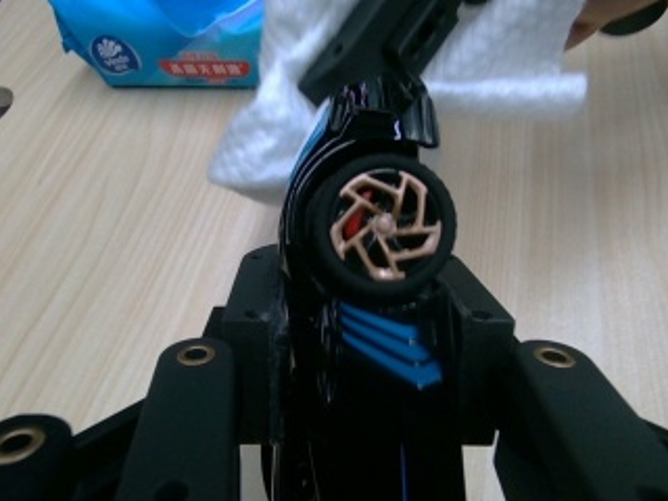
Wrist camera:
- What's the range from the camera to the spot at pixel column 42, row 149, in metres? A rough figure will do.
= 0.29
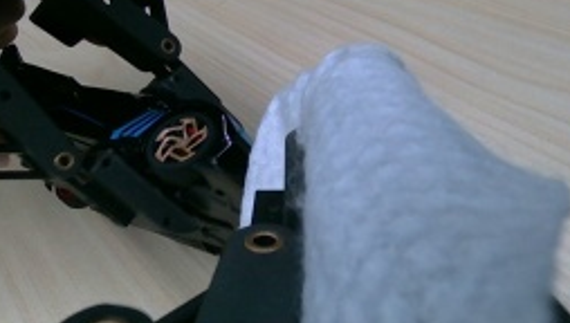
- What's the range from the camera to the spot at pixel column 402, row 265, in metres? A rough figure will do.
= 0.06
